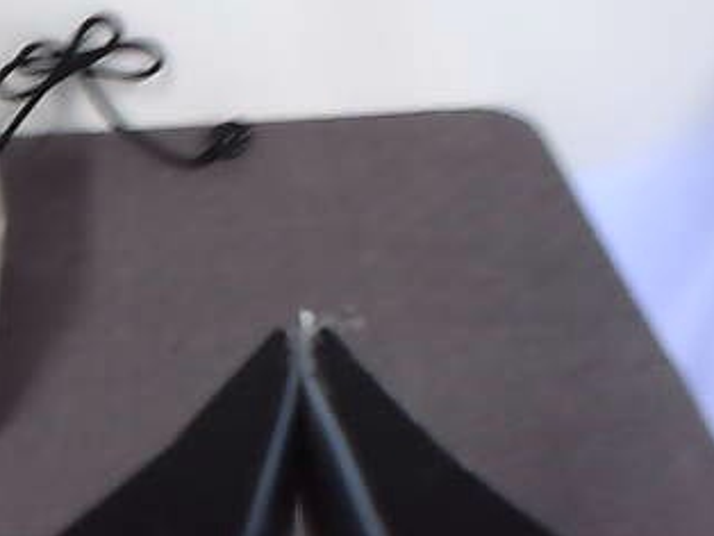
Question: How far is the point at (164, 275) from where the picture was taken?
(A) 33.0 inches
(B) 48.8 inches
Answer: (A) 33.0 inches

Question: Relative to the camera, is the point at (460, 157) farther off than the point at (633, 489)?
(A) No
(B) Yes
Answer: (B) Yes

Question: Could you estimate how far the point at (710, 250) is from the camera?
(A) 188.5 inches
(B) 98.8 inches
(C) 359.8 inches
(D) 51.8 inches
Answer: (D) 51.8 inches

Question: quick q: the point at (494, 439) farther from cam than the point at (278, 94)?
(A) No
(B) Yes
Answer: (A) No

